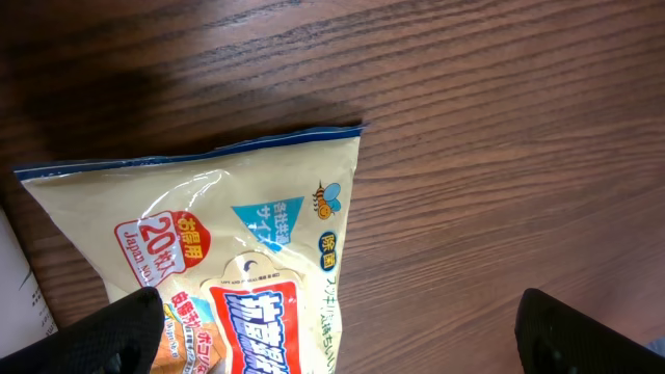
Tell me the distance from the camera to the spot at pixel (x=139, y=193). Give it in mm. Reply in plain English.
Answer:
Roughly 125 mm from the viewpoint.
Tell me the distance from the camera to the spot at pixel (x=589, y=311). Give it in mm. Reply in plain English.
Answer:
Roughly 406 mm from the viewpoint.
Tell me the distance from the camera to the spot at pixel (x=579, y=108). Give it in mm. Reply in plain English.
Answer:
Roughly 232 mm from the viewpoint.
